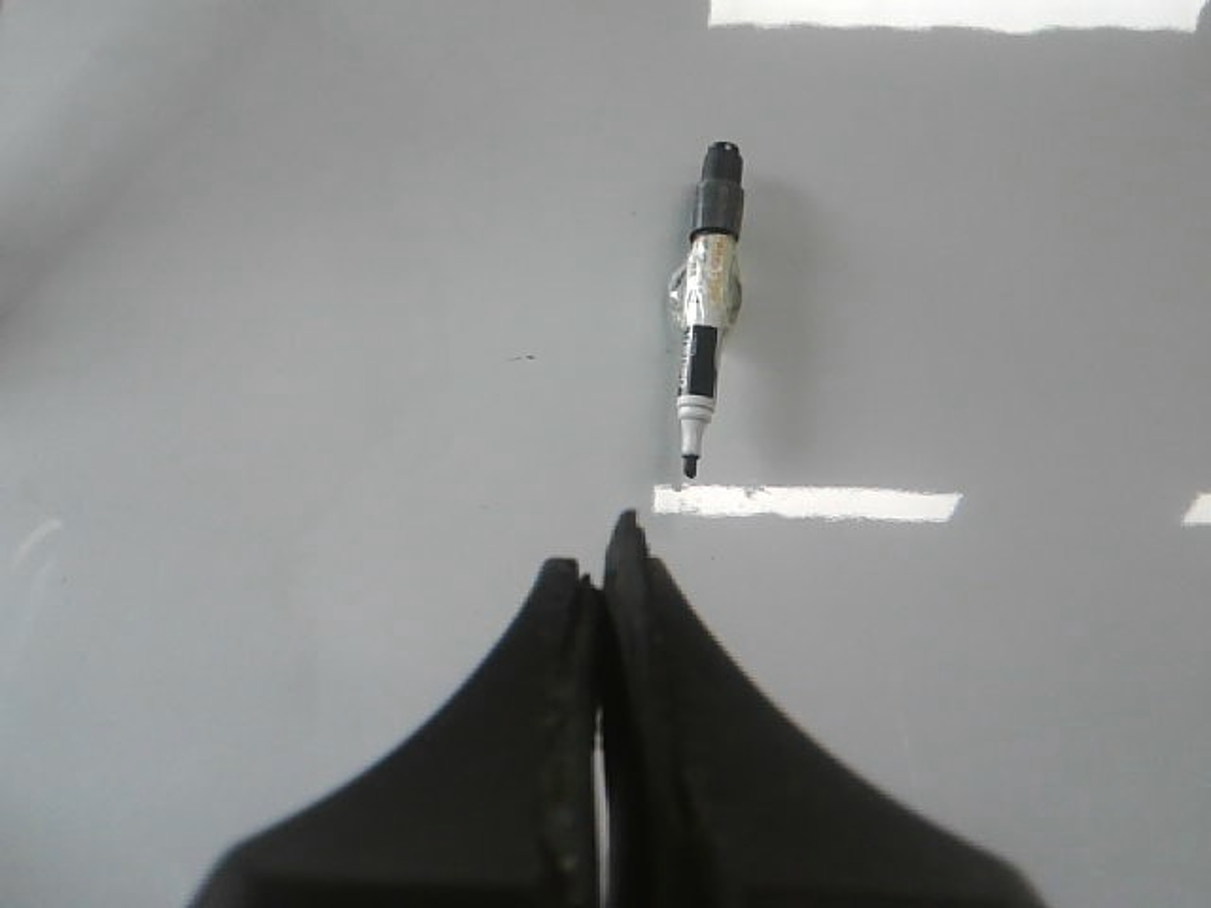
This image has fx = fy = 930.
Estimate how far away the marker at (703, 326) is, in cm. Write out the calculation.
Physical size ~ 12.8 cm
Edge pixels: (701, 457), (708, 148)
Size in the image = sqrt((708 - 701)**2 + (457 - 148)**2) = 309 px
Distance from the camera = focal length * physical size / size in the image = 930 * 12.8 / 309 = 38.5 cm
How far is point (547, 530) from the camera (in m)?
0.365
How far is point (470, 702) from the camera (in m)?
0.083
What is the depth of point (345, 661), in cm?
35.5
